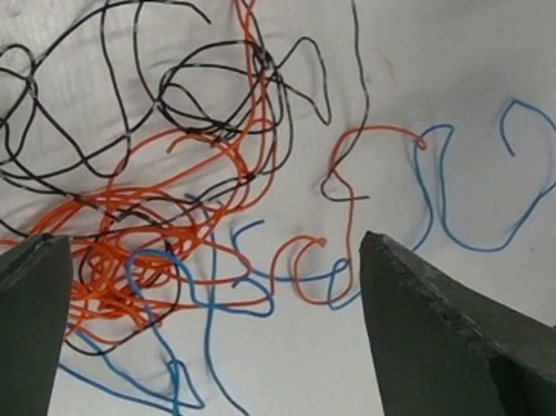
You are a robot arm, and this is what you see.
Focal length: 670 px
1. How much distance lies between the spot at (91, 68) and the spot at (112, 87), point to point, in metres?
0.013 m.
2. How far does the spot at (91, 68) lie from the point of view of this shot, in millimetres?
266 mm.
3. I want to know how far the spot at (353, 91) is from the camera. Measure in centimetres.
34.8 cm.
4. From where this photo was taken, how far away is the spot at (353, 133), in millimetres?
356 mm.
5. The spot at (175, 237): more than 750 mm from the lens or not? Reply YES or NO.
NO.
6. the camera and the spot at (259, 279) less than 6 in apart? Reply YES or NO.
NO.
